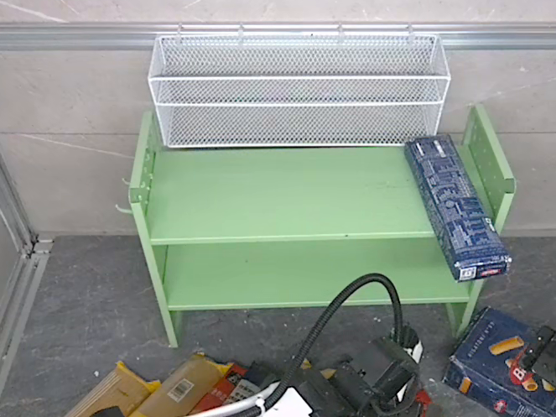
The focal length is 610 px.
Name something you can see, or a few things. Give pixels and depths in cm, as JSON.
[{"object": "white wire mesh basket", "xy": [197, 101], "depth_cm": 101.9}]
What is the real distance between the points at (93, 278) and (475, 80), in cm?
77.0
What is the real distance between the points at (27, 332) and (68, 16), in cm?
53.4
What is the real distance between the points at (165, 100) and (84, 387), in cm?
48.0
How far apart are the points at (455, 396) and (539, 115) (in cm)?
50.8
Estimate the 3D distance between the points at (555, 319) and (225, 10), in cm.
76.7
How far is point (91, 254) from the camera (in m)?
1.199
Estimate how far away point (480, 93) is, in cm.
102.4
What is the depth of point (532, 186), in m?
1.162
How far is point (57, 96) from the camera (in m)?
1.029
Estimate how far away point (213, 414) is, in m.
0.545
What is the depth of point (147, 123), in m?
0.876
